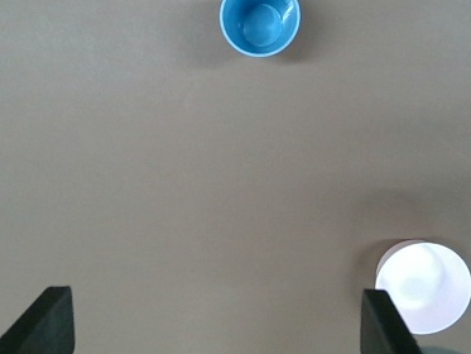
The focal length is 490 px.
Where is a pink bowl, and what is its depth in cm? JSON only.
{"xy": [423, 286], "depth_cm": 63.9}
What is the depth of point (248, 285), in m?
0.65
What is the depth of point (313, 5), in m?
0.60
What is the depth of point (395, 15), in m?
0.60
